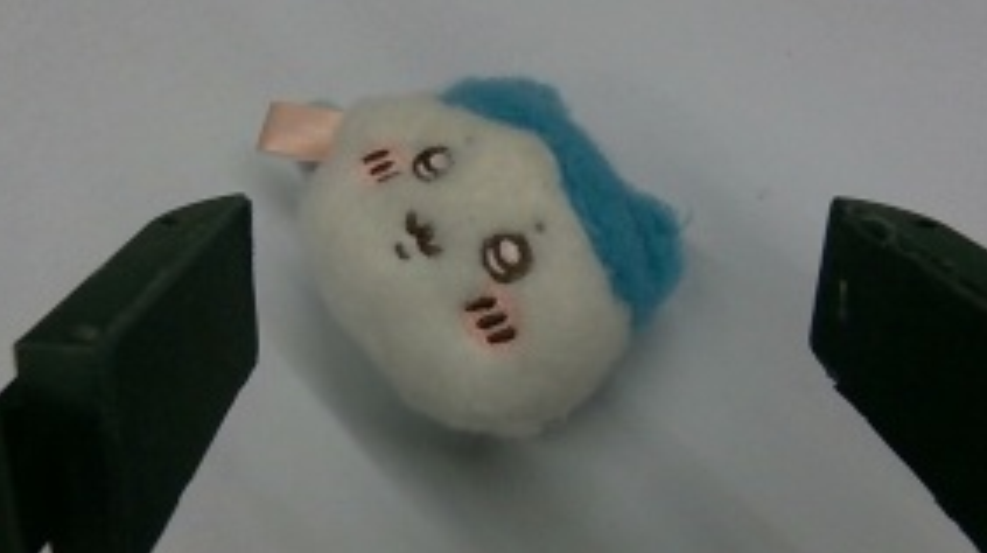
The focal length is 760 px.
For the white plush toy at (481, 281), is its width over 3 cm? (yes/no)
yes
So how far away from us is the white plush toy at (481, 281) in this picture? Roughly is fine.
approx. 11 cm
